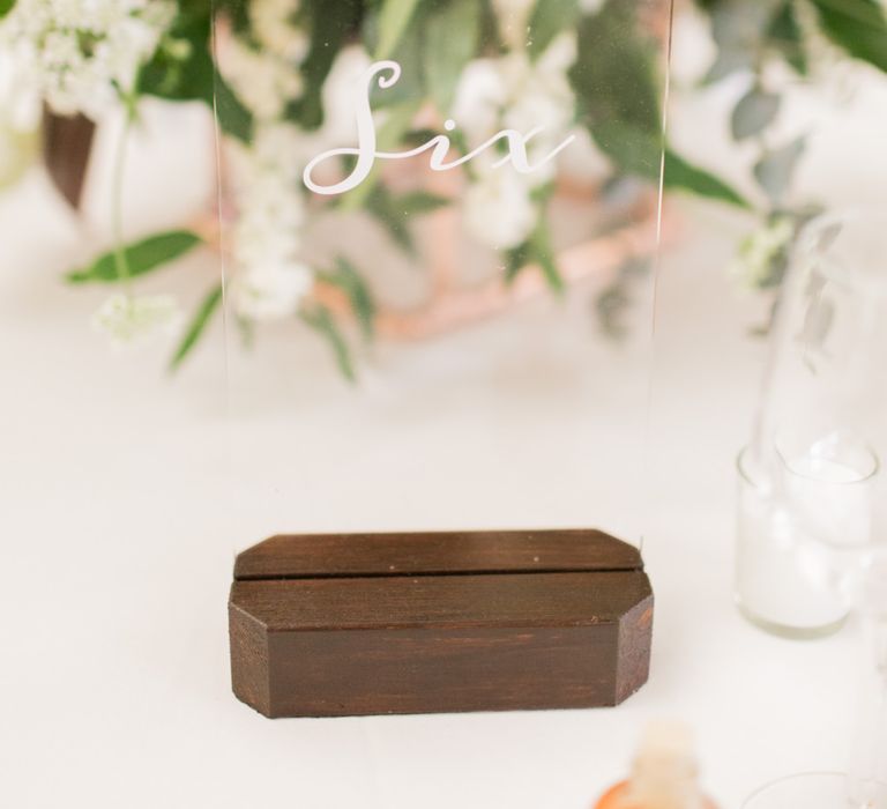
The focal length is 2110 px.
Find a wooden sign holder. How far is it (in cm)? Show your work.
Location: (437, 621)
Edges: (232, 628), (651, 617)
Apparent span = sqrt((651 - 232)**2 + (628 - 617)**2) = 419 px
Physical span ~ 13.4 cm
Depth = focal length * physical span / apparent span = 2110 * 13.4 / 419 = 67.5 cm
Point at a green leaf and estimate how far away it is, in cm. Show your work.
Location: (650, 162)
Edges: (591, 131), (750, 206)
Apparent span = sqrt((750 - 591)**2 + (206 - 131)**2) = 176 px
Physical span ~ 5.7 cm
Depth = focal length * physical span / apparent span = 2110 * 5.7 / 176 = 68.3 cm
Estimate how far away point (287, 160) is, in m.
0.684
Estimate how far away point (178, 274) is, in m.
0.934
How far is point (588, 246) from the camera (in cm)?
71.8
